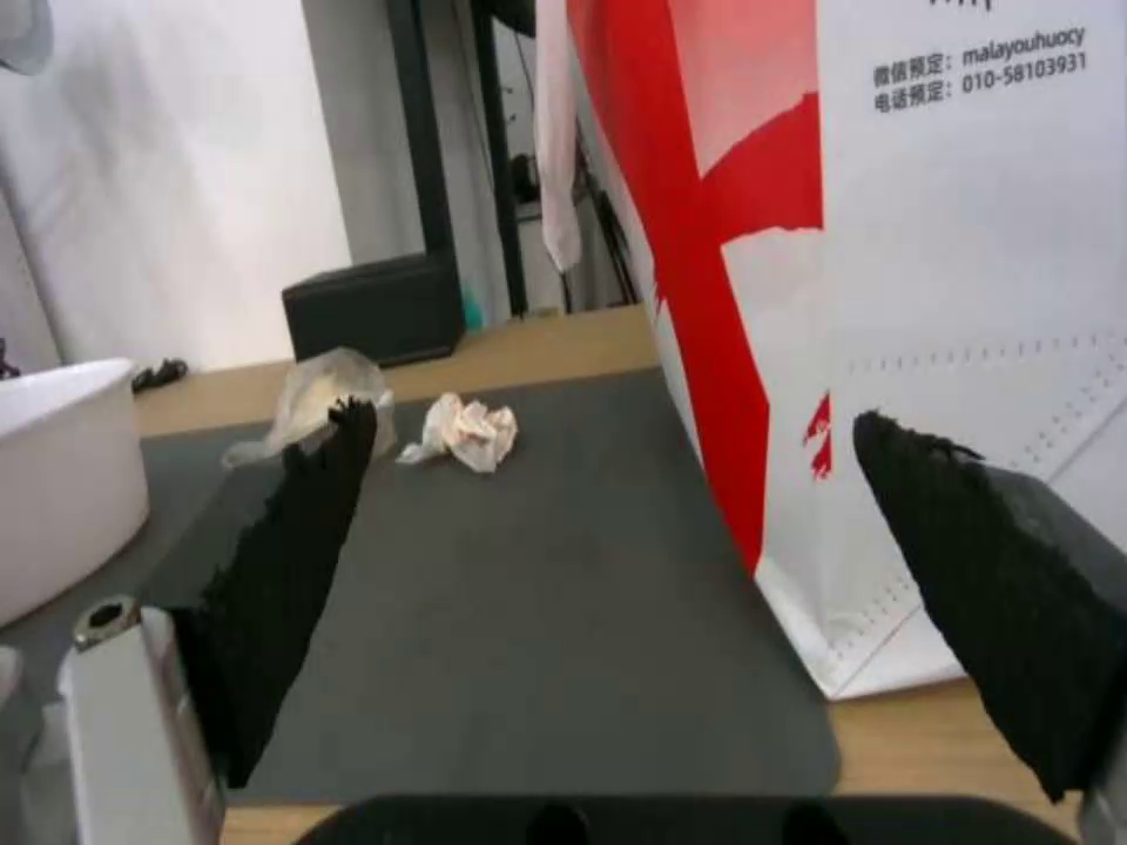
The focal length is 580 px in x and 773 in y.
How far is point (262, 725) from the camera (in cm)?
8.3
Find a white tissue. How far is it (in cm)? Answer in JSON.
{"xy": [476, 432], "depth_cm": 43.8}
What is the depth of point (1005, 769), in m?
0.191
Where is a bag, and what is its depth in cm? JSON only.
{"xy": [870, 191], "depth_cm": 18.3}
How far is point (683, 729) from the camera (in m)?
0.225
